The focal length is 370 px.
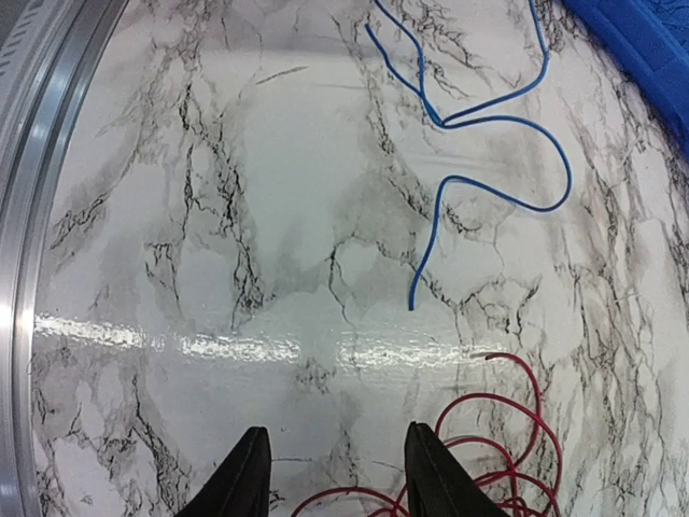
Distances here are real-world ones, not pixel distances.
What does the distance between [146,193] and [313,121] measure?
89 millimetres

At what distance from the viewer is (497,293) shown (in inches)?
6.26

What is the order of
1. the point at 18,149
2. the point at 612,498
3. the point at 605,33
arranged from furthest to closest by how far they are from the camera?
the point at 605,33 → the point at 18,149 → the point at 612,498

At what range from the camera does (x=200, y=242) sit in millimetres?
158

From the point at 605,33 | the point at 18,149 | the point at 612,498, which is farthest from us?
the point at 605,33

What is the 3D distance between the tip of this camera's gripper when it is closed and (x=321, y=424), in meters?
0.054

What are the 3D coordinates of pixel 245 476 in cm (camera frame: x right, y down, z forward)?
(-1.9, 4.7, 6.9)

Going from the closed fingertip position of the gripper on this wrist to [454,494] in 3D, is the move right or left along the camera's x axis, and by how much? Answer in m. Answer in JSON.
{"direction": "right", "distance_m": 0.022}

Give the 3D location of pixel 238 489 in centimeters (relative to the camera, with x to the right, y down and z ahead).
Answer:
(-2.0, 4.7, 6.3)

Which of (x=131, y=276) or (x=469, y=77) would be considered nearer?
(x=131, y=276)

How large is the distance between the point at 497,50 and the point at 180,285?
0.224 m

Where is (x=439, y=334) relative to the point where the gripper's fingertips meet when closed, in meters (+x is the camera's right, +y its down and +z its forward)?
(0.044, -0.018, 0.060)

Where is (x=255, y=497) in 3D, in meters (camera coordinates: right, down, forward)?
(-0.019, 0.059, 0.076)

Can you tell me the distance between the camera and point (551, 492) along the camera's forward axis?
0.138 m

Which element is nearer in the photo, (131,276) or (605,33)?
(131,276)

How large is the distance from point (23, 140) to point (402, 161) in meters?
0.230

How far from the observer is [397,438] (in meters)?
0.143

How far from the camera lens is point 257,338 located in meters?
0.150

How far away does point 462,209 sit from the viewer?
167 millimetres

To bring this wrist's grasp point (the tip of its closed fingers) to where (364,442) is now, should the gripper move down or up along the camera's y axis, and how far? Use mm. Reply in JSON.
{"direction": "down", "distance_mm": 26}

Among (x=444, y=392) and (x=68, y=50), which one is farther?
(x=68, y=50)

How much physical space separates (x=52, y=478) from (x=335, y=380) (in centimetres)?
15.9

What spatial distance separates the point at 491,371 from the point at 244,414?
0.358ft

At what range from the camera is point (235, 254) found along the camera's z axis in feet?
0.516

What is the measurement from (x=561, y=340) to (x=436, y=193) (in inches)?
3.76

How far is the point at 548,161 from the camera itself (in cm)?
17.7

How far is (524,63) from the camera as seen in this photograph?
19.2 centimetres
